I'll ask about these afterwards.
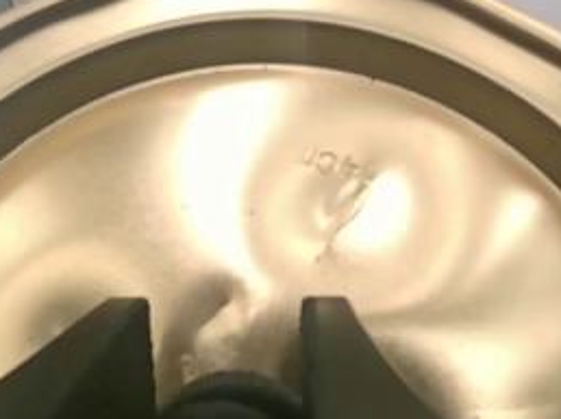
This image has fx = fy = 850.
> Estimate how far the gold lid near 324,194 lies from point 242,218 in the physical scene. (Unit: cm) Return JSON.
{"result_cm": 1.4}
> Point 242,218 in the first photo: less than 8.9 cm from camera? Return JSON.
{"result": false}
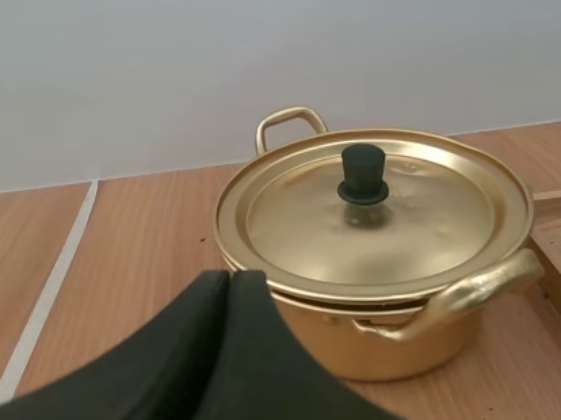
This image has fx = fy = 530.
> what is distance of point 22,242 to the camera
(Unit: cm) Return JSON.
{"result_cm": 43.1}
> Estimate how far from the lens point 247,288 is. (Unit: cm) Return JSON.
{"result_cm": 11.4}
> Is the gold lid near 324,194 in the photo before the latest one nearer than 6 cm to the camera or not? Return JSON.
{"result": false}
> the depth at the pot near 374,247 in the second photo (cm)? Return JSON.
{"result_cm": 25.8}
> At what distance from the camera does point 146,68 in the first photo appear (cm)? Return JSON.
{"result_cm": 14.8}
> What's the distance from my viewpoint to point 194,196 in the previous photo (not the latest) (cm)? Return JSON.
{"result_cm": 14.4}
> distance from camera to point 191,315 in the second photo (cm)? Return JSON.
{"result_cm": 9.6}
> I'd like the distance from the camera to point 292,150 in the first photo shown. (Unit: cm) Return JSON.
{"result_cm": 14.3}
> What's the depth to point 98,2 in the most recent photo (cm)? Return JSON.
{"result_cm": 41.2}
